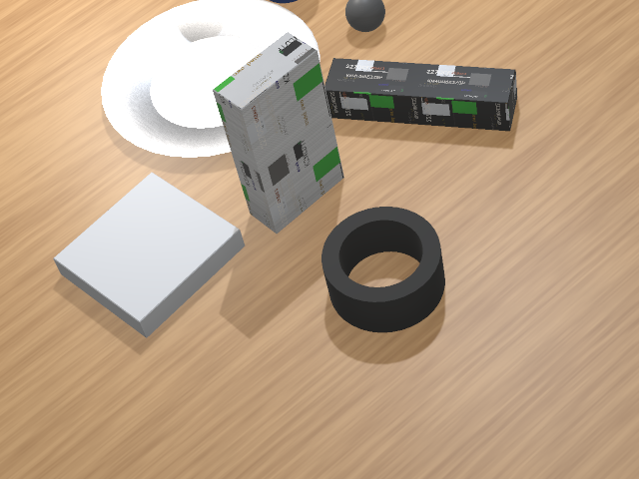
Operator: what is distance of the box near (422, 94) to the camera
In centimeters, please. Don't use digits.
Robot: One hundred thirty-nine centimetres
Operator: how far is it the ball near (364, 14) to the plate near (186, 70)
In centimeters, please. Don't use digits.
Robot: Twenty centimetres
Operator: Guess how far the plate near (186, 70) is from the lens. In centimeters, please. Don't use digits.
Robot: One hundred fifty-one centimetres
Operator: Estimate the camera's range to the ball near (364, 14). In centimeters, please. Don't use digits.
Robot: One hundred forty-eight centimetres
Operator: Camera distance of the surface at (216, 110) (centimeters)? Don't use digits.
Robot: One hundred forty-seven centimetres
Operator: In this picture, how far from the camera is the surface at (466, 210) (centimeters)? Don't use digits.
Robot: One hundred thirty-four centimetres
